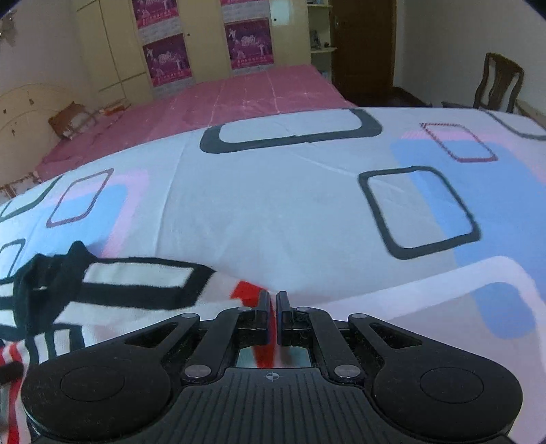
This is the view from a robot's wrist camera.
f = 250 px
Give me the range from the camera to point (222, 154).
303 millimeters
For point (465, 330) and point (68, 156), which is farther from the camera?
Point (68, 156)
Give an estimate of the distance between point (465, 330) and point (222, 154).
312 millimeters
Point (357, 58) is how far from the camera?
2208 millimeters
